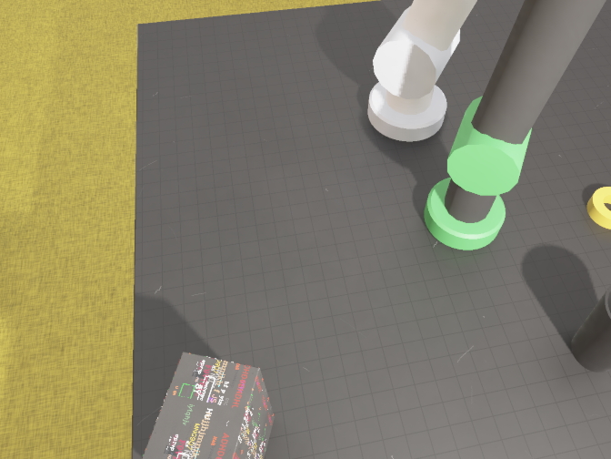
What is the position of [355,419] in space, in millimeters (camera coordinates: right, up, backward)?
(56, -208, -561)

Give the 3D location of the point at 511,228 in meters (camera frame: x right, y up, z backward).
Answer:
(0.285, 0.002, -0.695)

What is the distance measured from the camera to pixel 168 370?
599 millimetres

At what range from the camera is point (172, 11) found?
2.201 m

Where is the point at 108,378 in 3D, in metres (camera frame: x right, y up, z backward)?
(-0.495, -0.376, -1.331)

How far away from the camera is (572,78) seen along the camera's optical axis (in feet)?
2.833

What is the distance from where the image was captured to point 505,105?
49.7 centimetres

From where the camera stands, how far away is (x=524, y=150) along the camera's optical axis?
21.69 inches

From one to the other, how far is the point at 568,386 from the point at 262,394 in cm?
35.8

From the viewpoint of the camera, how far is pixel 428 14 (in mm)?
630

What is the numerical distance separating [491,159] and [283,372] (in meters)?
0.332

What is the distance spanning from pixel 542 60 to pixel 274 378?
0.428 metres

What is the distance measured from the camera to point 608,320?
500mm

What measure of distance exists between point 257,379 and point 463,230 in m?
0.352

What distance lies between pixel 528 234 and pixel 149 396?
52.2 cm

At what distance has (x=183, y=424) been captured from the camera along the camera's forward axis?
406mm

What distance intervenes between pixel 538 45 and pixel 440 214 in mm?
273

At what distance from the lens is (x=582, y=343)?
565 millimetres
